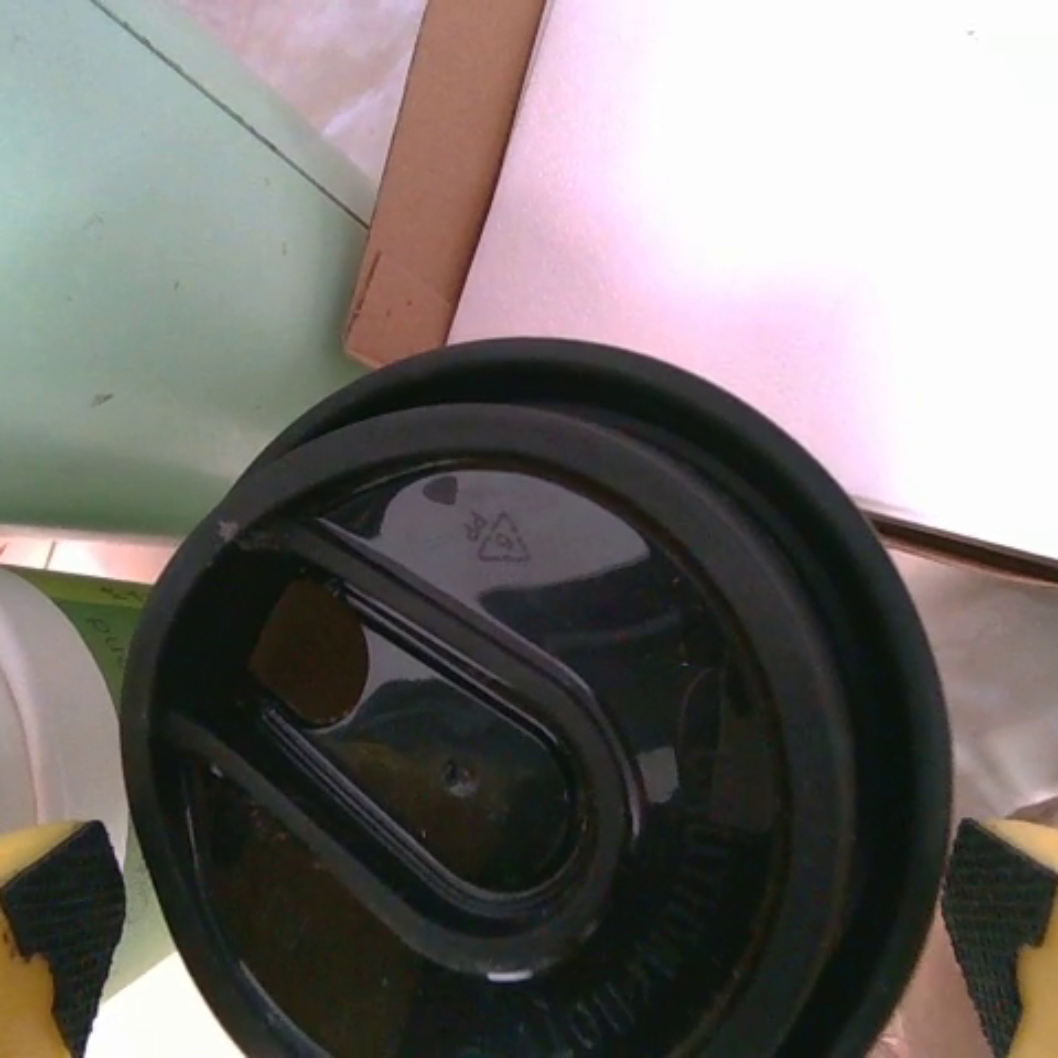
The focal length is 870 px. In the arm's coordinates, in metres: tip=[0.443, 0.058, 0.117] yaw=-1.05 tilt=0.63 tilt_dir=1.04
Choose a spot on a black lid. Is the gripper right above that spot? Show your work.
Black lid: pixel (530, 706)
Where the gripper would land: (535, 866)
Gap right in the picture ≈ 0.005 m
Gap up in the picture ≈ 0.019 m
Picture right, in the arm's axes = (cos(yaw), sin(yaw)) = (cos(-1.05), sin(-1.05)) = (0.498, -0.867)
Picture up, in the arm's axes = (-sin(yaw), cos(yaw)) = (0.867, 0.498)
Move = gap right × picture right + gap up × picture up = 0.005 × (0.498, -0.867) + 0.019 × (0.867, 0.498) = (0.019, 0.005) m
Goal = tip + move = (0.443, 0.058) + (0.019, 0.005) = (0.462, 0.063) m
Length of the move = √(0.019² + 0.005²) = 0.01965 m
Lined up (within 0.02 m)? 0.01965 < 0.02, so yes
